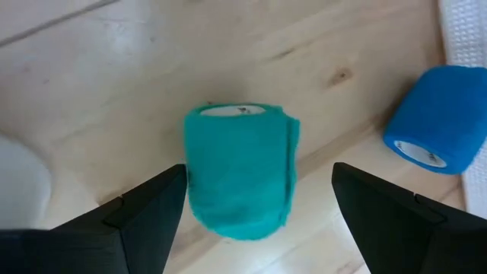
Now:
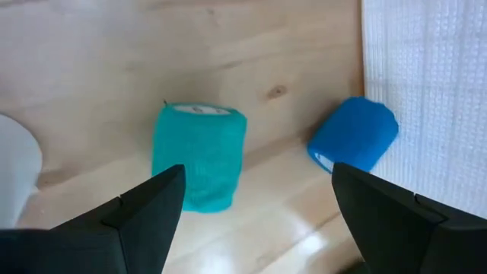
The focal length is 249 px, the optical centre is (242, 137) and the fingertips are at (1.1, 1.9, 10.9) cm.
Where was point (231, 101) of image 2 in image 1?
[289, 94]
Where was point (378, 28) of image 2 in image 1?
out of view
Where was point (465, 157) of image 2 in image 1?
out of view
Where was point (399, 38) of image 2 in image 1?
out of view
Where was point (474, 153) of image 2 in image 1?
out of view
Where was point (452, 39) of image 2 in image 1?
out of view
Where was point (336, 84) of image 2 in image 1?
[411, 56]
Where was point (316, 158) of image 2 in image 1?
[396, 147]
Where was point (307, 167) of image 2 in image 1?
[385, 159]
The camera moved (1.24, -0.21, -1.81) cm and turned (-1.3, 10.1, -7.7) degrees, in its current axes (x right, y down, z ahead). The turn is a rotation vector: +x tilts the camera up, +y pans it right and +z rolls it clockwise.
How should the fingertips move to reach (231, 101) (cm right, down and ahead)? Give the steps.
Same point in image 1: (289, 94)
Lens distortion: small
Corrected for the turn = (289, 94) rotated by (1.3, -10.1, 7.7) degrees = (250, 93)
Shift in x = 250 - 231 = 19 px
Pixels from centre = 250 - 242 = 8 px
Depth = (focal length * move right - pixels from centre * move ahead) / shift = (249 * 1.24 - 8 * (-1.81)) / 19 = (308.76 - (-14.48)) / 19 = 323.24 / 19 = 17.0 cm
Right of the camera = (x - centre x) * depth / focal length = (231 - 242) * 17.0 / 249 = -0.8 cm
Down from the camera = (y - centre y) * depth / focal length = (101 - 137) * 17.0 / 249 = -2.5 cm
From the fingertips = (right, down, depth) - fingertips = (-0.8, -2.5, 17.0) - (1.1, 1.9, 10.9) = (-1.9, -4.4, 6.1) cm
Between the fingers? no
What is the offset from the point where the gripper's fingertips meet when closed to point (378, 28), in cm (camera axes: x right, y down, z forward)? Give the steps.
Same point in image 1: out of view, so can't triangulate
Depth ≈ 17.7 cm
Right of the camera = (x - centre x) * depth / focal length = (378 - 242) * 17.7 / 249 = 9.7 cm
Down from the camera = (y - centre y) * depth / focal length = (28 - 137) * 17.7 / 249 = -7.7 cm
From the fingertips = (right, down, depth) - fingertips = (9.7, -7.7, 17.7) - (1.1, 1.9, 10.9) = (8.6, -9.6, 6.8) cm
Between the fingers? no
